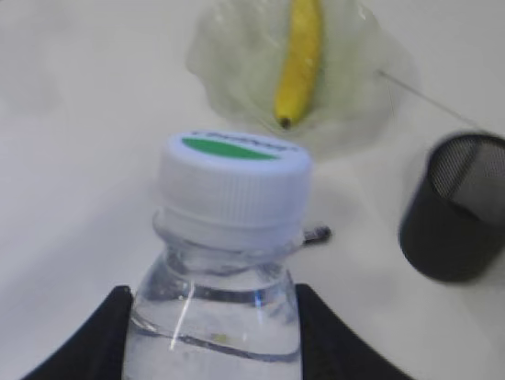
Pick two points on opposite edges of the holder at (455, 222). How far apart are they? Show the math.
True size ≈ 12.8 cm
Opposite edges: (451, 134), (451, 282)
Size in the image = 282 - 134 = 148 px
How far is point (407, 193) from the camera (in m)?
0.465
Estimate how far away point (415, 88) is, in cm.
53.2
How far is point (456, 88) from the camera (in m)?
0.524
